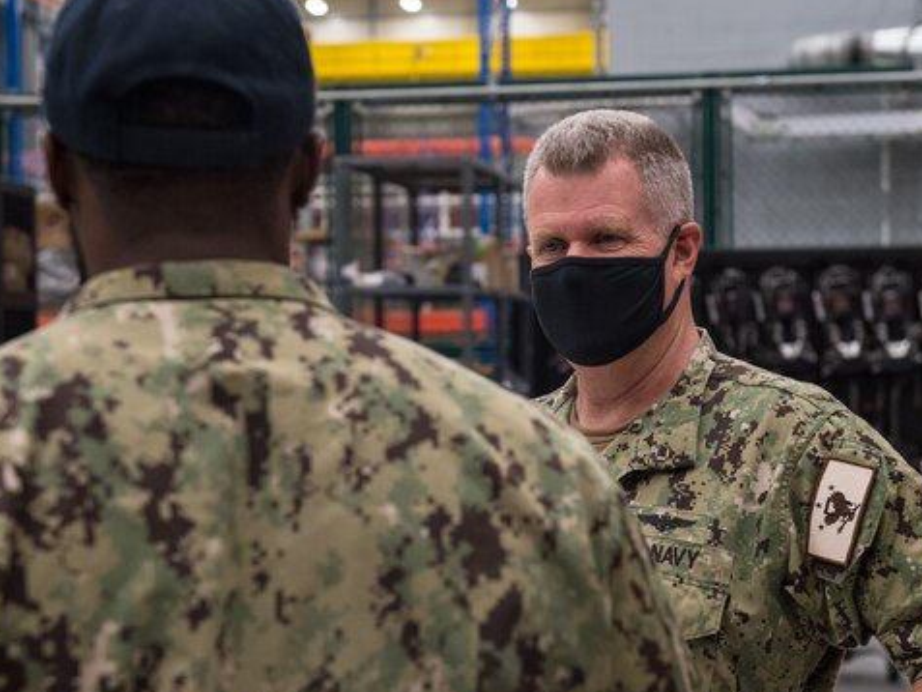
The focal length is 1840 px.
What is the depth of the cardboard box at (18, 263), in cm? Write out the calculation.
Edges: (18, 227), (18, 293)
Physical size ≈ 25.9 cm
Apparent size = 293 - 227 = 66 px
Depth = focal length · physical size / apparent size = 1840 · 25.9 / 66 = 722.1 cm
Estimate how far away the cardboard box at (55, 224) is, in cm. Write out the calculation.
Edges: (51, 193), (54, 248)
Physical size ≈ 24.9 cm
Apparent size = √((54 - 51)² + (248 - 193)²) = 55 px
Depth = focal length · physical size / apparent size = 1840 · 24.9 / 55 = 833.0 cm
